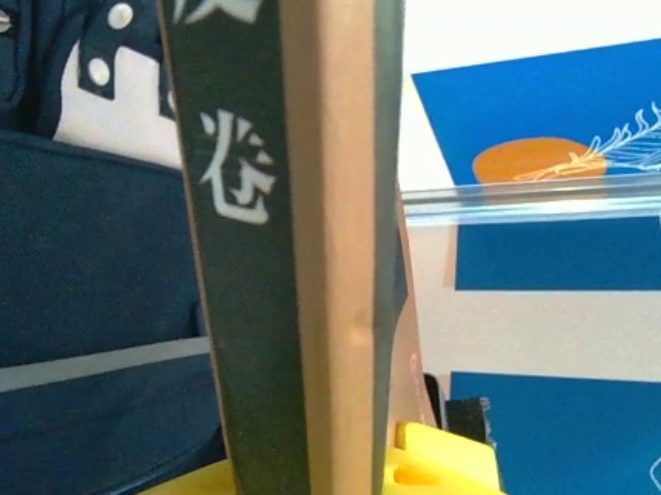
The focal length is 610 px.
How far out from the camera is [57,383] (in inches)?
10.08

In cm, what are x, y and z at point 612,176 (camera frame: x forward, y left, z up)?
(77.1, -35.4, 9.0)

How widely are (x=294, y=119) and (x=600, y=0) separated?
55.8 centimetres

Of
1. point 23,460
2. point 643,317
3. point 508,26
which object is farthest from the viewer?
point 643,317

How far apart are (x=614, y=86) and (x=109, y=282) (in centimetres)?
53.5

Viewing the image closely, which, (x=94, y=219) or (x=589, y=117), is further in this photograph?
(x=589, y=117)

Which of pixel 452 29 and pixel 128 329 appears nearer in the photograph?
pixel 128 329

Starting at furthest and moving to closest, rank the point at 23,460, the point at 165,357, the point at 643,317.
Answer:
the point at 643,317, the point at 165,357, the point at 23,460

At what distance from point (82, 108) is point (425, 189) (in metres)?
0.620

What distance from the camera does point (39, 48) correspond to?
27.9cm

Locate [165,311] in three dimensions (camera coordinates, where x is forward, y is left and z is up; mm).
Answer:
(330, 91, -35)

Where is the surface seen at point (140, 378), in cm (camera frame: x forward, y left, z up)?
(29.9, 9.5, -6.6)

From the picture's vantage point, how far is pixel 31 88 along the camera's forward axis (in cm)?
27.6

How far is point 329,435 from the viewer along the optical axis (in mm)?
53

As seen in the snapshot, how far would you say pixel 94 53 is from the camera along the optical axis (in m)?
0.305

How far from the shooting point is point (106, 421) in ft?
0.905

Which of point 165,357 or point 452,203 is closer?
point 165,357

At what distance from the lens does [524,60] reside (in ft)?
1.940

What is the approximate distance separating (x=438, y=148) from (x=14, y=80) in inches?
22.33

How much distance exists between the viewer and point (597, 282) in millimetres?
767

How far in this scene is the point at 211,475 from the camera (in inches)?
3.16

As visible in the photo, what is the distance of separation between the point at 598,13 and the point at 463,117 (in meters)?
0.192

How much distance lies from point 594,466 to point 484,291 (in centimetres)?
24.4
